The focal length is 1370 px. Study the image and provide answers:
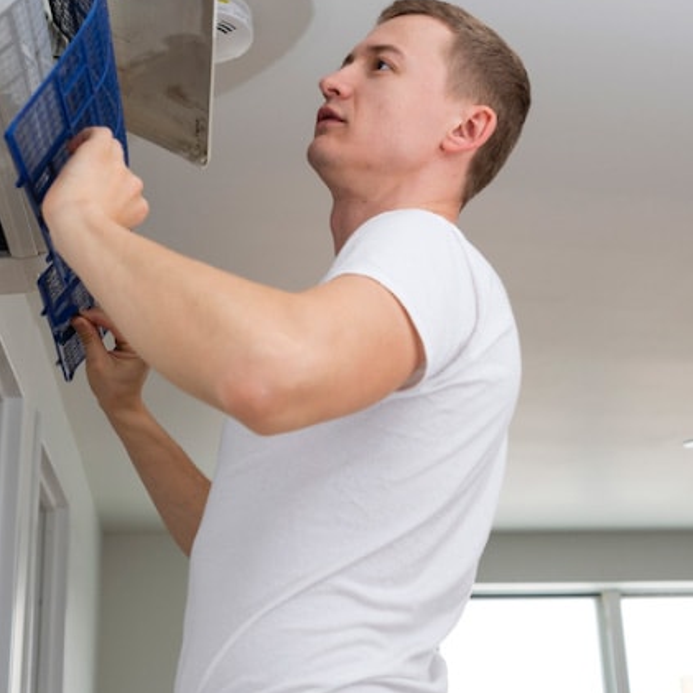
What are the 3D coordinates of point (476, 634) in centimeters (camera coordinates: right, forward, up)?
(63, 672, -139)

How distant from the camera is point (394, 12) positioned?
4.96 feet

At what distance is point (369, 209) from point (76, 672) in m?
3.81

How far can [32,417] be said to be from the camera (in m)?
3.02

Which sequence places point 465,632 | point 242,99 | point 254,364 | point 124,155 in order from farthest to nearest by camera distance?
point 465,632 > point 242,99 > point 124,155 > point 254,364

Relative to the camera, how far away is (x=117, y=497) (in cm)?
562

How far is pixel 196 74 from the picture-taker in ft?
5.83

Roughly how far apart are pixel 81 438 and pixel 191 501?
3.22 metres

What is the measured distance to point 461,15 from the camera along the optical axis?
1.47 metres

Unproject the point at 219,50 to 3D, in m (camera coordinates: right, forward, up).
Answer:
(-0.21, 2.29, 0.50)

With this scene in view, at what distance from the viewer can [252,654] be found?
107cm

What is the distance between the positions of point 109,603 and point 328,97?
16.8ft

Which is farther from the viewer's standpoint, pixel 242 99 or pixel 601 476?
pixel 601 476

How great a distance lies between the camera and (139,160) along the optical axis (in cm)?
280

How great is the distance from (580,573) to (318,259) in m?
3.69

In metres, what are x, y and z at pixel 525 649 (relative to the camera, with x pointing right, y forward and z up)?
(0.86, 6.68, -1.46)

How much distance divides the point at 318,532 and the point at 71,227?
0.31m

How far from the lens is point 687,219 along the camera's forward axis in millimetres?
3102

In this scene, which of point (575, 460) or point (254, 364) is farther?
point (575, 460)

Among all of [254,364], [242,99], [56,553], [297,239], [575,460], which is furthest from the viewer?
[575,460]

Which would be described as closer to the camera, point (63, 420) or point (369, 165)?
point (369, 165)

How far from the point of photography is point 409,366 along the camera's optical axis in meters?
1.07

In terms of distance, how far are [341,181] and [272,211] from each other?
166cm
